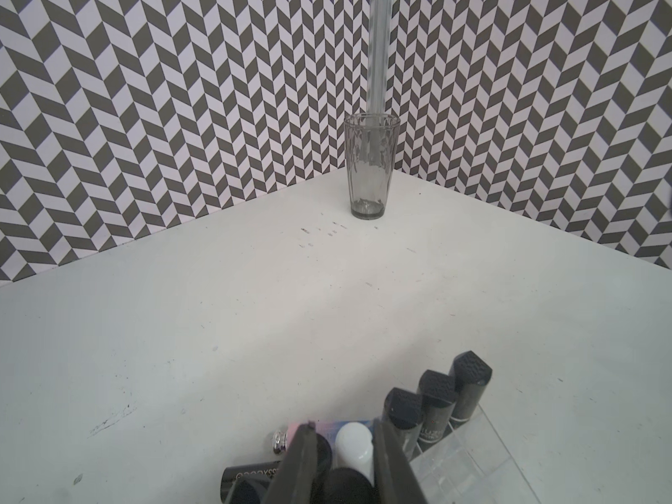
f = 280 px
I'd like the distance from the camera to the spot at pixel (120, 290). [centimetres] 35.4
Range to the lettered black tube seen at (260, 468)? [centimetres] 18.9
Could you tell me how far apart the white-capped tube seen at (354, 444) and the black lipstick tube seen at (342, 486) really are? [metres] 0.015
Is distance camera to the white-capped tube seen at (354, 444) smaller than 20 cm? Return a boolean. true
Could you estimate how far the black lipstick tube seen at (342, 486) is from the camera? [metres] 0.061
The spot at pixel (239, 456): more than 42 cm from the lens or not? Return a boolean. false
